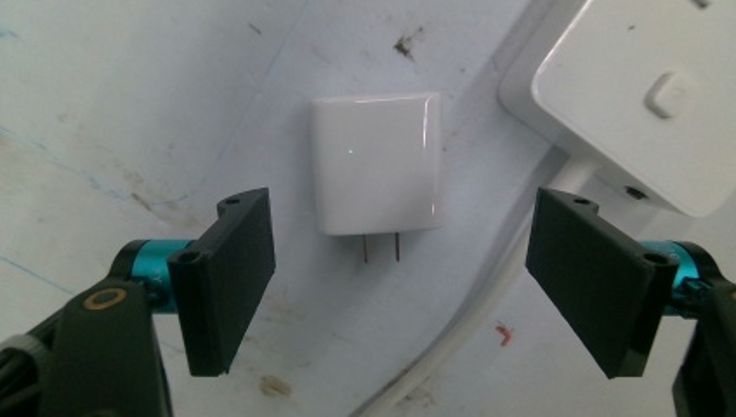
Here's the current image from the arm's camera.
Determine the vector, in inches, from the camera's origin to the button, with components along x right, y down, z forward.
3.9, -1.5, 4.8
Suppose the camera sits at the origin with axes x right, y down, z forward. Where, in inches, is the small white plug adapter?
0.1, -0.7, 5.6
